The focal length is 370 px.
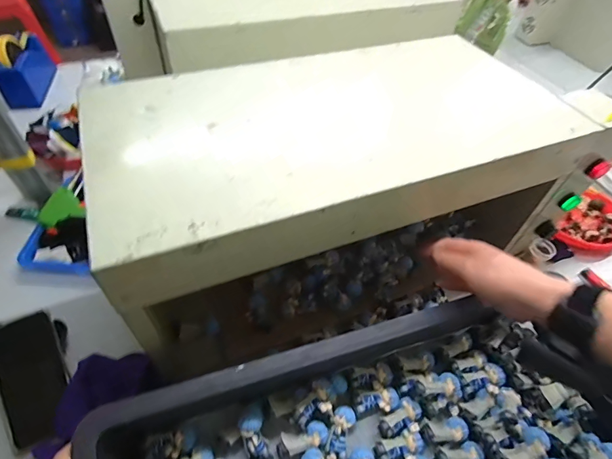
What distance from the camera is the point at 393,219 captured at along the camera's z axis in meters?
0.463

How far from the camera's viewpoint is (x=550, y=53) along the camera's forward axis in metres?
1.238

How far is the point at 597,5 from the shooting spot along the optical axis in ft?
3.880

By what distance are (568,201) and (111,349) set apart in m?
0.734

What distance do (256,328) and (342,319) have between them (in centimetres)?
12.7

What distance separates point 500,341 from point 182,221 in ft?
1.463

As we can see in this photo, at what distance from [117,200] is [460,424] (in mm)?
466

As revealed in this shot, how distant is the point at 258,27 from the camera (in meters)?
0.621

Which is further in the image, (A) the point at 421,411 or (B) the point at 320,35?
(B) the point at 320,35

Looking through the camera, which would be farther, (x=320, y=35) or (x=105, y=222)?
(x=320, y=35)

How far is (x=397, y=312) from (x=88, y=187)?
1.439ft

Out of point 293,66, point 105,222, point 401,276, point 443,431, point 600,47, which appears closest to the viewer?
point 105,222

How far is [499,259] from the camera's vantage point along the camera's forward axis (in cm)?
39.7

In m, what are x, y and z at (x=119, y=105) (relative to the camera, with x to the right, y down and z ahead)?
(-0.220, -0.145, 0.432)

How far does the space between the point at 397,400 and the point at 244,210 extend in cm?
31.8

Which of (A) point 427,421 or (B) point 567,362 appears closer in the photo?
(B) point 567,362

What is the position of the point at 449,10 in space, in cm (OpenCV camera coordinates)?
(29.1, -44.5, 76.1)

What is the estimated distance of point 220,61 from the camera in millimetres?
626

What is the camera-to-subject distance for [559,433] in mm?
454

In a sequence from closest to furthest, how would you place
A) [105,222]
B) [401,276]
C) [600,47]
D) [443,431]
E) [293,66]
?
[105,222]
[443,431]
[293,66]
[401,276]
[600,47]

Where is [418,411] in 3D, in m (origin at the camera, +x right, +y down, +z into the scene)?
(0.140, 0.227, 0.467)

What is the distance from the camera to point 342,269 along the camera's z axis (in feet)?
1.945

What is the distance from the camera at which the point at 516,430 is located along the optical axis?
1.455 ft
